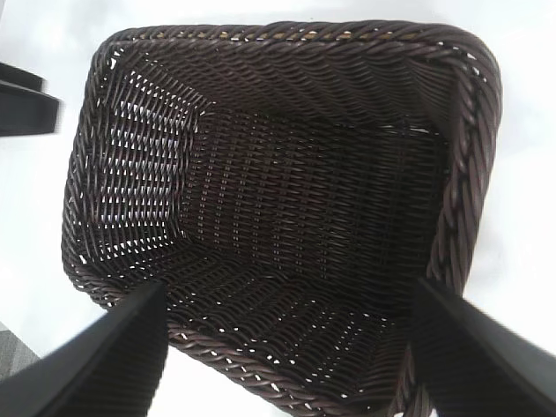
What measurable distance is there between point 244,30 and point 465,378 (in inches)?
8.94

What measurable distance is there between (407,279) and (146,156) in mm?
232

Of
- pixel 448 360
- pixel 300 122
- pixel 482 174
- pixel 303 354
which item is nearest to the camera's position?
pixel 448 360

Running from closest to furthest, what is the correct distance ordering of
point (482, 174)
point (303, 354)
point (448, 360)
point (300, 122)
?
1. point (448, 360)
2. point (482, 174)
3. point (303, 354)
4. point (300, 122)

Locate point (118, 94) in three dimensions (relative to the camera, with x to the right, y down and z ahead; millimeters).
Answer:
(-124, -89, 354)

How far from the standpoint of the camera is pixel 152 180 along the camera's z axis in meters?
0.388

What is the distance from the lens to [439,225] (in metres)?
0.180

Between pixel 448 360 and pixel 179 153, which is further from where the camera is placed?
pixel 179 153

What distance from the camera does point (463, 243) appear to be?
0.175 m

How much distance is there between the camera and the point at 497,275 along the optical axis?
0.261m

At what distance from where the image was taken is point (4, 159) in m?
0.607

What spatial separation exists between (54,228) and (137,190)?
0.706 feet

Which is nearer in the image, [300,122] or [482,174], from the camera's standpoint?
[482,174]

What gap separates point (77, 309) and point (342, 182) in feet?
1.112

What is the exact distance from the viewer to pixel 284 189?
34.3cm

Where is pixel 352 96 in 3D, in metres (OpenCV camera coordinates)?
(0.045, -0.068, 0.274)

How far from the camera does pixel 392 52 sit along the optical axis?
20.4 centimetres

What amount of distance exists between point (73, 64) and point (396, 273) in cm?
43.0

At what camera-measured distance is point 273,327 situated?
0.276 m

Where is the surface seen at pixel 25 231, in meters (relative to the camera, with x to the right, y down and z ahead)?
(-0.309, 0.028, 0.562)

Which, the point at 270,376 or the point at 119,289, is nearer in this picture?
the point at 270,376

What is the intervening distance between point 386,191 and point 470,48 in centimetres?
13.4

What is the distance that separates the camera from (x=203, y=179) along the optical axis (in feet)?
1.272
